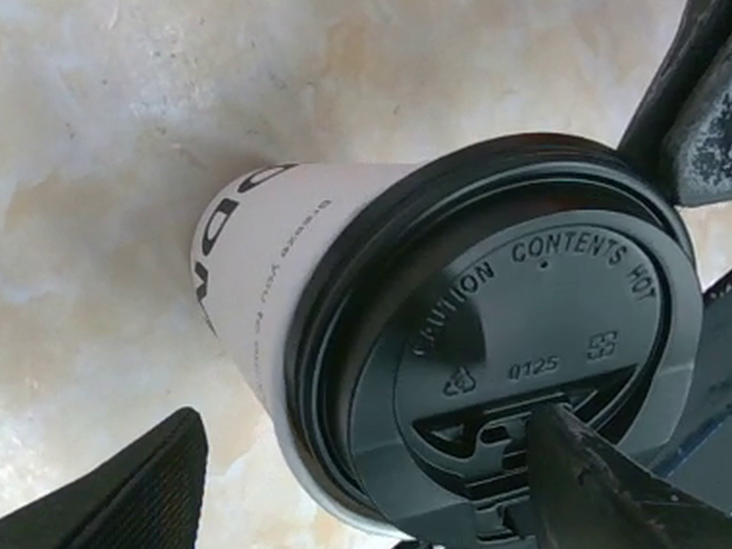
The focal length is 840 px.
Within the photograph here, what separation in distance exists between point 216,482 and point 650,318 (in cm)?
16.9

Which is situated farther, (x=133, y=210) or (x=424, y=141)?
(x=424, y=141)

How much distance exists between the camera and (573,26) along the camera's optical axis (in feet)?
1.12

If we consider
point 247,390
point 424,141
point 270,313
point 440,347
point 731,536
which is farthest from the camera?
point 424,141

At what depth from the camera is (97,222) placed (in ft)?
0.82

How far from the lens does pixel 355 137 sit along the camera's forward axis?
0.29 meters

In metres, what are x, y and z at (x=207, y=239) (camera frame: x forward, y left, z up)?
(0.246, 0.047, 0.010)

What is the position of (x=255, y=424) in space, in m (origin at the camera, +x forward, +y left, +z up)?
(0.285, 0.038, -0.052)

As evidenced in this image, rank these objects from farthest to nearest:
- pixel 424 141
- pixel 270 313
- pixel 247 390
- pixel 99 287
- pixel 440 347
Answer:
pixel 424 141 → pixel 247 390 → pixel 99 287 → pixel 270 313 → pixel 440 347

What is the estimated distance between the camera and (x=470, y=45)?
317 millimetres

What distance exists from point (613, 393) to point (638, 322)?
1.6 centimetres

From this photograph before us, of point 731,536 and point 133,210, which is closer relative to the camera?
point 731,536

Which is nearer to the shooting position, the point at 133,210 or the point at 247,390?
the point at 133,210

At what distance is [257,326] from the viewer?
179mm

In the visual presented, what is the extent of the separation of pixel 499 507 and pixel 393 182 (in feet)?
0.23

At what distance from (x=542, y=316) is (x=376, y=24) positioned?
0.565 ft

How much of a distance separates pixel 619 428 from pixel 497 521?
32 mm

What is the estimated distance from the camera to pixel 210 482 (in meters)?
0.28

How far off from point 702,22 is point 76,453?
20.9 cm

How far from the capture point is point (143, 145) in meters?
0.26

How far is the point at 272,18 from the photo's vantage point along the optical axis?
27.3 centimetres

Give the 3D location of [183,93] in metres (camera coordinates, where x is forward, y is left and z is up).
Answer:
(0.260, 0.056, 0.056)

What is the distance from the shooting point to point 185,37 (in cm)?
25.8
